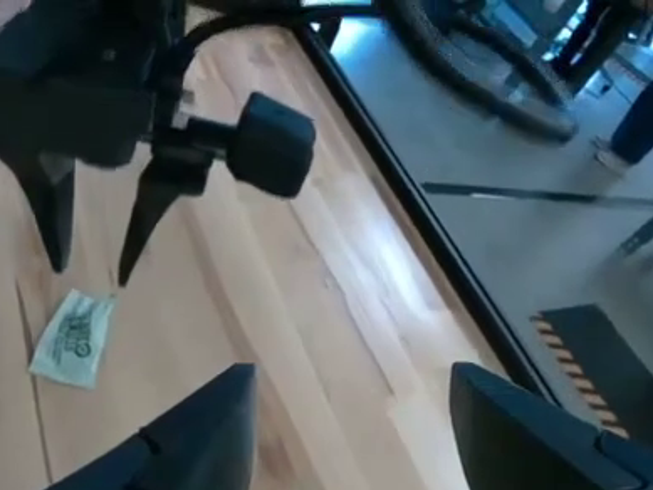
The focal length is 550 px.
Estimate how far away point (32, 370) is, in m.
0.296
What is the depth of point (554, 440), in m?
0.072
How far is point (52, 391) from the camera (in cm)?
29.4
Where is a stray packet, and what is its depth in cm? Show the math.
Location: (69, 351)
Endpoints: (46, 329), (104, 344)
Span in the image = √((104 - 46)² + (344 - 329)²) = 60 px
Actual span ≈ 3.4 cm
Distance = focal length · actual span / span in the image = 550 · 3.4 / 60 = 31.2 cm
